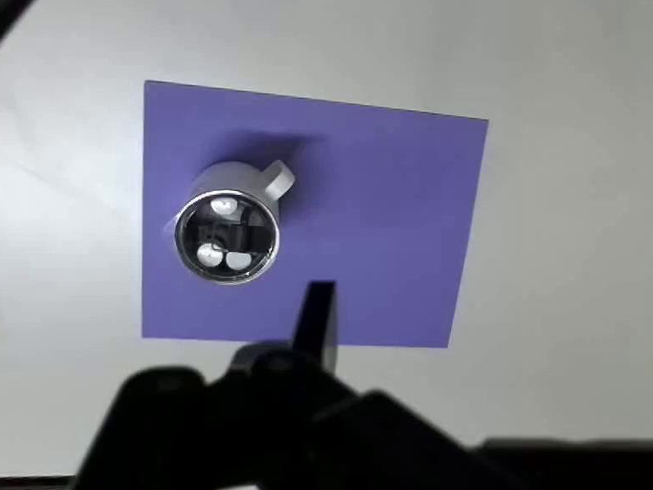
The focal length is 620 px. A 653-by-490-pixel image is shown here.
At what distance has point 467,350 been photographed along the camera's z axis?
0.700 metres

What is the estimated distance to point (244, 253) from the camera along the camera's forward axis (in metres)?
0.533

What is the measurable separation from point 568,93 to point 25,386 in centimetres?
62.5

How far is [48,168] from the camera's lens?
1.925 ft

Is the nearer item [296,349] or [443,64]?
[296,349]

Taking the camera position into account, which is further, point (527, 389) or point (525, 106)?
point (527, 389)

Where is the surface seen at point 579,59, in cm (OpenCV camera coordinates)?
(24.8, -18.3, 58.6)

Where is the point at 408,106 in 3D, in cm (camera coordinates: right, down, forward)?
(7.9, -13.3, 59.0)

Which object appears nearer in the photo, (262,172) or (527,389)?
(262,172)

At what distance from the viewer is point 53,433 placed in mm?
692

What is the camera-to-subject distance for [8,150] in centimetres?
57.9

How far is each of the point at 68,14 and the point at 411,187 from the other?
13.33 inches

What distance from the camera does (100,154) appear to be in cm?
58.6

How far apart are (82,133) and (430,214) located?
33.5 centimetres

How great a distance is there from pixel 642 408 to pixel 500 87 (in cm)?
46.2

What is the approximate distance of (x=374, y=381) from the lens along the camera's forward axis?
2.313 ft

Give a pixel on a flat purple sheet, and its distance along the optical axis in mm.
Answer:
(378, 225), 634 mm

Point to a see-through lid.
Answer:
[226,237]

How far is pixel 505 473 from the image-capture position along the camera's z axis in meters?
0.078

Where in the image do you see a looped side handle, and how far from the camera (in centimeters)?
[279,180], 52.6 centimeters
